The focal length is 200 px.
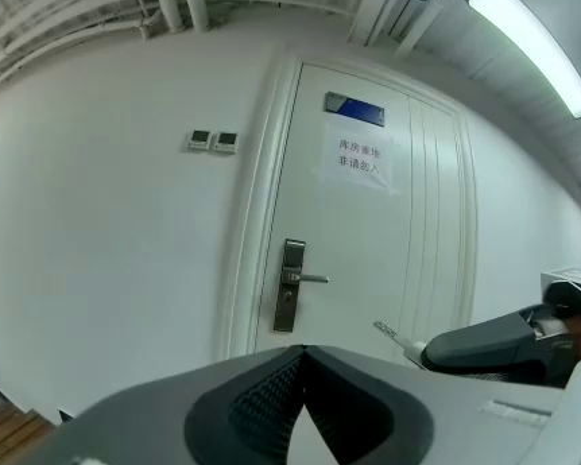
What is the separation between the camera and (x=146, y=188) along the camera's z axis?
702 mm

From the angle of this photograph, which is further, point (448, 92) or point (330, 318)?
point (448, 92)

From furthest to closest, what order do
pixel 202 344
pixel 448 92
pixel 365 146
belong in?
pixel 448 92
pixel 365 146
pixel 202 344

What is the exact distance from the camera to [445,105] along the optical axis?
902 mm

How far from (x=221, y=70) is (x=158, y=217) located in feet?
2.36

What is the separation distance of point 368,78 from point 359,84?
3.04 inches

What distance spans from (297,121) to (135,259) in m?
0.83

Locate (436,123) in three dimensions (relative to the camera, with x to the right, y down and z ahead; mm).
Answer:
(763, -601, 878)

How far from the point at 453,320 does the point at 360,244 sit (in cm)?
61.1

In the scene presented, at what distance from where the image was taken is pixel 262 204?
723 mm

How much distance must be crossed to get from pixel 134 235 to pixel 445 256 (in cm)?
130.0

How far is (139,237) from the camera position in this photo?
2.213 ft

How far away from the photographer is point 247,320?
663 millimetres

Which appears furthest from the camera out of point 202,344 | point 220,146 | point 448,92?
point 448,92

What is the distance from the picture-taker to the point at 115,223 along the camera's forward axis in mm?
672

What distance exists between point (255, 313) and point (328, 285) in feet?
0.92

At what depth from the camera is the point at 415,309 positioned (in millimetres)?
731

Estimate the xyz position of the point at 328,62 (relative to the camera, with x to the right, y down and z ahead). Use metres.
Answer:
(0.175, -0.854, 0.856)

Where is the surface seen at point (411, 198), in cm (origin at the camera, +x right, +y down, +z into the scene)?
(52.2, -15.4, 79.7)

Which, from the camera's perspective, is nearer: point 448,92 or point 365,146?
point 365,146

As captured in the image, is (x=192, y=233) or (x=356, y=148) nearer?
(x=192, y=233)

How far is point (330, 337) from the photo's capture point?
0.69 metres

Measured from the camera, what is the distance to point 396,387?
5.5cm
